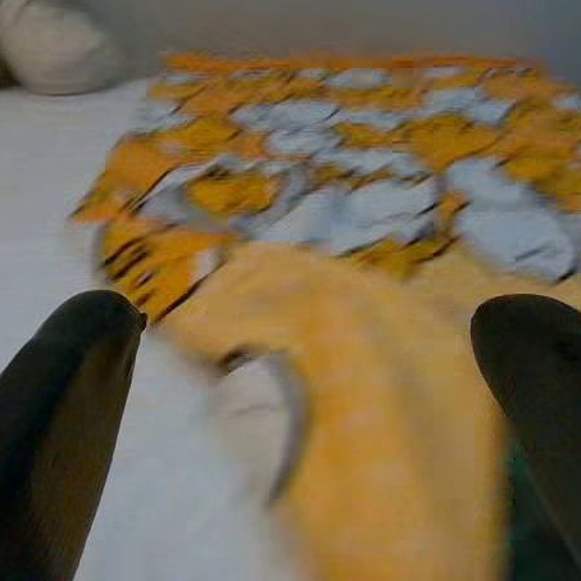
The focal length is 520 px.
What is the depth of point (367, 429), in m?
0.246
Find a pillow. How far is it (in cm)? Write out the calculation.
Position in the image: (54, 48)
Edges: (9, 67), (83, 12)
Span in pixels = sqrt((83 - 9)^2 + (67 - 12)^2) = 92 px
Physical span ≈ 17.5 cm
Depth = focal length * physical span / span in pixels = 520 * 17.5 / 92 = 98.9 cm
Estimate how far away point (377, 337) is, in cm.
29.5
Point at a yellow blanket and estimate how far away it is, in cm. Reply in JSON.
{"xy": [464, 177], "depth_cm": 57.7}
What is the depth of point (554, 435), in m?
0.079
